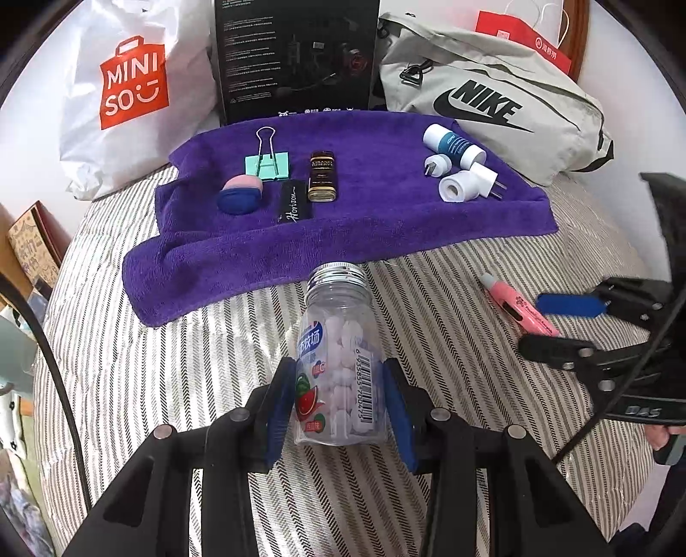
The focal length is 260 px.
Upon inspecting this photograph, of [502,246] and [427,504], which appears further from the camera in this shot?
[502,246]

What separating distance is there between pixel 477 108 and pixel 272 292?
1.155 ft

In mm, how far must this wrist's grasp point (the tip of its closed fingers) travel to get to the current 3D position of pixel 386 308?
51

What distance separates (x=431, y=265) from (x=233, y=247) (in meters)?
0.133

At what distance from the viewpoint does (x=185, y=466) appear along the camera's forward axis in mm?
60

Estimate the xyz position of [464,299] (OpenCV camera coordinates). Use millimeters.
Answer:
(86, 1, 166)

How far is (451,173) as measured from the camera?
0.817 feet

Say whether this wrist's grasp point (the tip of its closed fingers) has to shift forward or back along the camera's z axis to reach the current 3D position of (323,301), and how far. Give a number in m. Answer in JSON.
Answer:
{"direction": "back", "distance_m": 0.020}

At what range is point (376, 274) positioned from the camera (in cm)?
17.4

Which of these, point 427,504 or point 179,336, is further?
point 179,336

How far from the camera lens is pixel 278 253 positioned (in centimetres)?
14.9

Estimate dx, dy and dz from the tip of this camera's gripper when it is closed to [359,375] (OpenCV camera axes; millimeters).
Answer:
(8, -7, -40)

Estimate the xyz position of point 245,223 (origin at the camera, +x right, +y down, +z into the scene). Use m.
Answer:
(-0.072, -0.057, 0.189)

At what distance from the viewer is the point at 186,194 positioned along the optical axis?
0.557 ft

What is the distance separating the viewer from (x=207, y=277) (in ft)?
0.473

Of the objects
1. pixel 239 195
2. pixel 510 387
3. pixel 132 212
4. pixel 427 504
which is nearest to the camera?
pixel 427 504

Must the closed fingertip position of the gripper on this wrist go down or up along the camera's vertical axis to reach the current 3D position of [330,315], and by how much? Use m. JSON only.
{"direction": "up", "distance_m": 0.028}

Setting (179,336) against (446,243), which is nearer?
(179,336)

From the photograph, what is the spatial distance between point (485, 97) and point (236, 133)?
0.323 meters

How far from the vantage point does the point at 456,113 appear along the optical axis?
272 millimetres

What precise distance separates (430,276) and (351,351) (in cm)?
10.7

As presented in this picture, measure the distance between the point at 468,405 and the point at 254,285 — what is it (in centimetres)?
14.9

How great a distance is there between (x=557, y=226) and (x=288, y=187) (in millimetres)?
296

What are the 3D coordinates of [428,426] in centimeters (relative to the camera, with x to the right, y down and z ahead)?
(2.8, 4.1, 7.3)

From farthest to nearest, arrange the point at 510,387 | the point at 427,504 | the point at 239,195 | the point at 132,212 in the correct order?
the point at 132,212 > the point at 239,195 > the point at 510,387 > the point at 427,504

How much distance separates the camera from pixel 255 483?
0.336ft

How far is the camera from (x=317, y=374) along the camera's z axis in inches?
3.57
